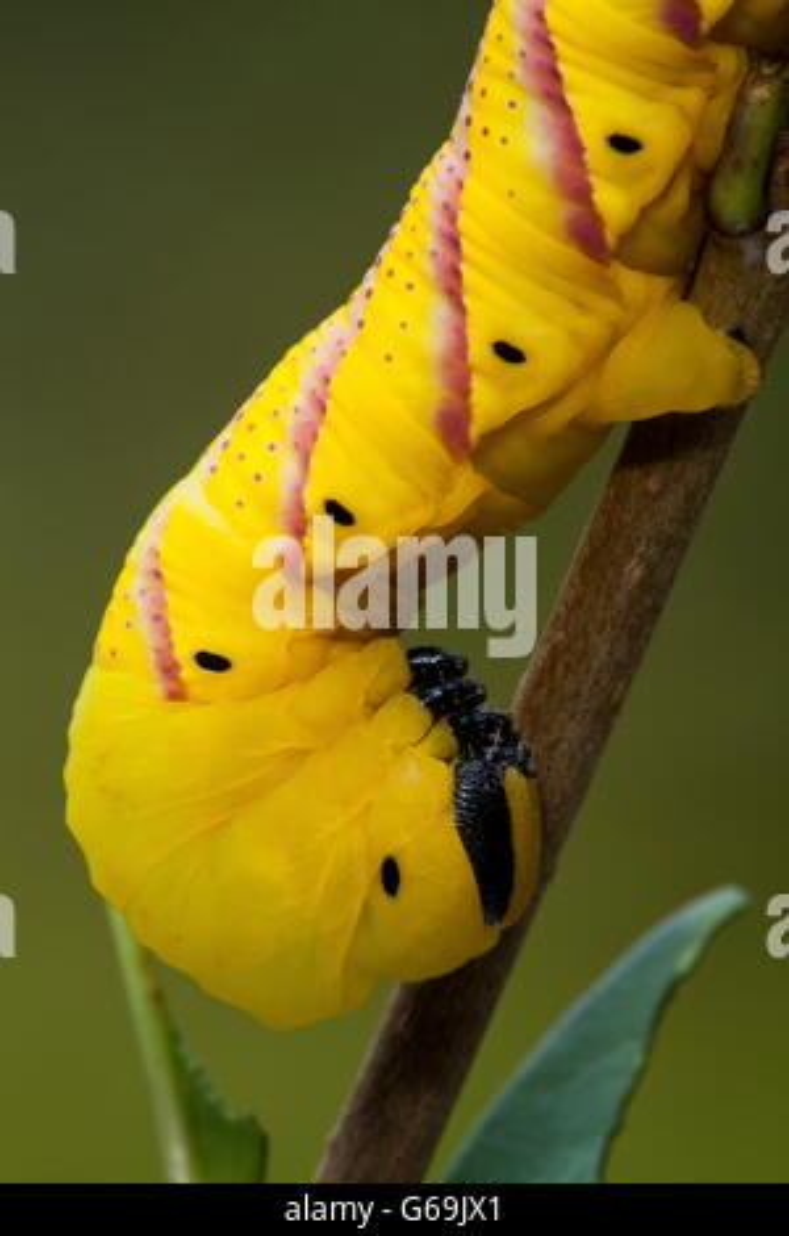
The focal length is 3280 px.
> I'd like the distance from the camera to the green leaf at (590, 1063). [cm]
about 19.5 centimeters
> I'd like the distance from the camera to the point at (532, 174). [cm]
about 18.7 centimeters
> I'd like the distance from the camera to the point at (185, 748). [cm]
about 19.4 centimeters
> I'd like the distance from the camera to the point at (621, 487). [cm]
about 17.9 centimeters
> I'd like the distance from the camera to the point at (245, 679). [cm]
about 19.4 centimeters
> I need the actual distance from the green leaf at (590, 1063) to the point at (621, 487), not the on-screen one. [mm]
about 37 millimeters
